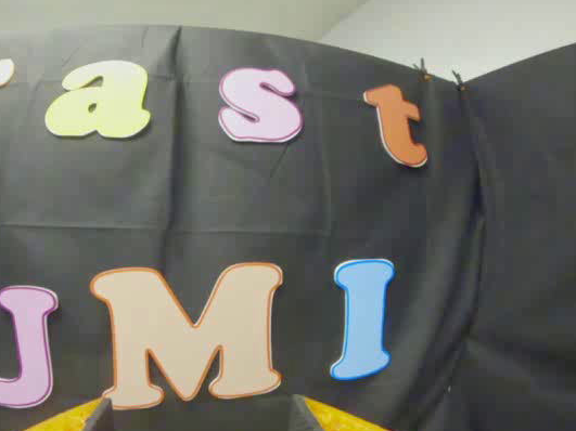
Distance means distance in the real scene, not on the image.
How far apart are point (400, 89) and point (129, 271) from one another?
3.272 ft

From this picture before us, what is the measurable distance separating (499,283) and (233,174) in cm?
81.7

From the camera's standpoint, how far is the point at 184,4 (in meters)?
2.106

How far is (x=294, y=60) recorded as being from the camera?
90.8 cm

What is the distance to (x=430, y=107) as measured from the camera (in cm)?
107.0

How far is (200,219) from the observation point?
66.6 centimetres

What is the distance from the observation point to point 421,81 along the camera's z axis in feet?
3.665

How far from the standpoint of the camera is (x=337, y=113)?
35.11 inches

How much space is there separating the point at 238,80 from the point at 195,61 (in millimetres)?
121

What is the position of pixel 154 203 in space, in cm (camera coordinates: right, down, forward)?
(-24.9, -3.1, 63.8)

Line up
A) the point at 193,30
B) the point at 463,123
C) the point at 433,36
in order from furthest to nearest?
the point at 433,36 → the point at 463,123 → the point at 193,30

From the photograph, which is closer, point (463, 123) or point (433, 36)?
point (463, 123)

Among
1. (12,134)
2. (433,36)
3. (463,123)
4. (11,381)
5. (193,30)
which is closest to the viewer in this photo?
(11,381)

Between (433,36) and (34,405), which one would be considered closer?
(34,405)

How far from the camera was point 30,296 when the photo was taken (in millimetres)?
497

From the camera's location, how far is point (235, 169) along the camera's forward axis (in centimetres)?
72.9

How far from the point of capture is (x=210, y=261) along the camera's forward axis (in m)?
0.649

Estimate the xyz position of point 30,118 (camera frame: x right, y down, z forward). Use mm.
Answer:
(-535, -270, 601)

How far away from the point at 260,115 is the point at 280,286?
0.445 meters

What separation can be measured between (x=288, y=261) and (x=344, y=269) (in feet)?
0.461

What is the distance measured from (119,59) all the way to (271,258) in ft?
2.151

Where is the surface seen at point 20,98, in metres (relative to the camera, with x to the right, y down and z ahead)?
(-0.581, -0.343, 0.604)

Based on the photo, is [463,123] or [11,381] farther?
[463,123]
